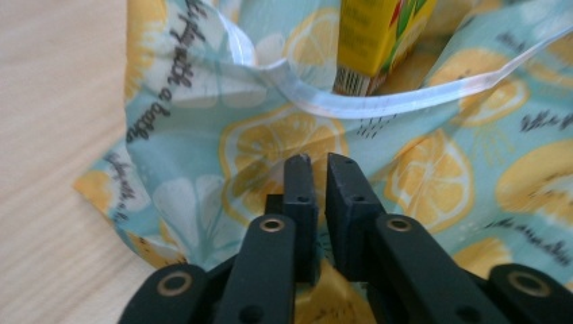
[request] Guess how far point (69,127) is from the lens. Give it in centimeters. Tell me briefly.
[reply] Estimated at 17.6 cm.
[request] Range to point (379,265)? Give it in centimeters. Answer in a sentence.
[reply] The depth is 7.1 cm.
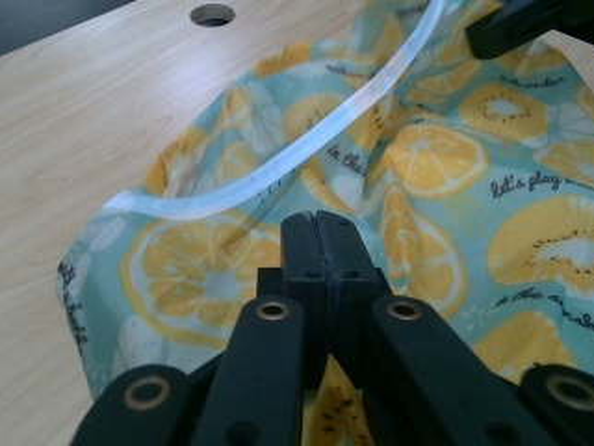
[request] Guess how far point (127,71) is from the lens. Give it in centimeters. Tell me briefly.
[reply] Estimated at 37.1 cm.
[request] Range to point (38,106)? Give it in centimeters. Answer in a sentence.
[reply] The depth is 33.8 cm.
